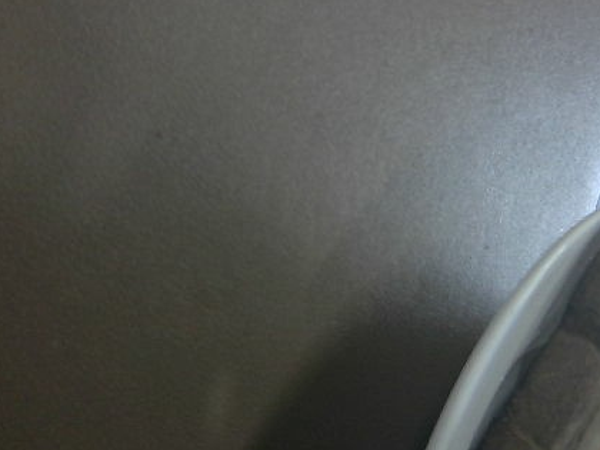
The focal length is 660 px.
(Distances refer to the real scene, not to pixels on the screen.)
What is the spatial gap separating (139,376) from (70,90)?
5.1 centimetres

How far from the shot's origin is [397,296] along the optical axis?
0.526 ft

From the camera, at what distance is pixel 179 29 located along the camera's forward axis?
119 millimetres

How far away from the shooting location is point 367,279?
154 millimetres

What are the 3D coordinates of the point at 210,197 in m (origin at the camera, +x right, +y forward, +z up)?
(-0.017, 0.127, 0.005)

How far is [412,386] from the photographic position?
6.59 inches

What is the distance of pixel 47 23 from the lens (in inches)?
4.18

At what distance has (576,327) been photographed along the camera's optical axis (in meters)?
0.154

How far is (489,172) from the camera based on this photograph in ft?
0.580

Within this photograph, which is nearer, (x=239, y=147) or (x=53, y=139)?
(x=53, y=139)

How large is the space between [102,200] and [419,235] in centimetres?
7.9

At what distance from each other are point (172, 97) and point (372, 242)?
0.058 m

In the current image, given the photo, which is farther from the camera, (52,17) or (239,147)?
(239,147)

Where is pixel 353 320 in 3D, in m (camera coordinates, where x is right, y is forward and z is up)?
(0.012, 0.152, -0.022)

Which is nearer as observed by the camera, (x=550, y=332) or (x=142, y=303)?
(x=142, y=303)

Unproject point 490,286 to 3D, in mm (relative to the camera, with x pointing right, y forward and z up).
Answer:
(53, 183, -17)

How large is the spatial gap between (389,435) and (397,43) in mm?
94

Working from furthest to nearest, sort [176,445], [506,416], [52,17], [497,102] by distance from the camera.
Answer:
[497,102]
[506,416]
[176,445]
[52,17]

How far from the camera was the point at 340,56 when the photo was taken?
0.463ft

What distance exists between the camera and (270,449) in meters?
0.142

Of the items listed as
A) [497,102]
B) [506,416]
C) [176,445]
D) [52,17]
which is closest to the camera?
[52,17]

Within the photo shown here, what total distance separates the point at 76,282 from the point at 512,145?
0.122 metres

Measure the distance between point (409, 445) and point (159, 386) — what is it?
0.074 metres
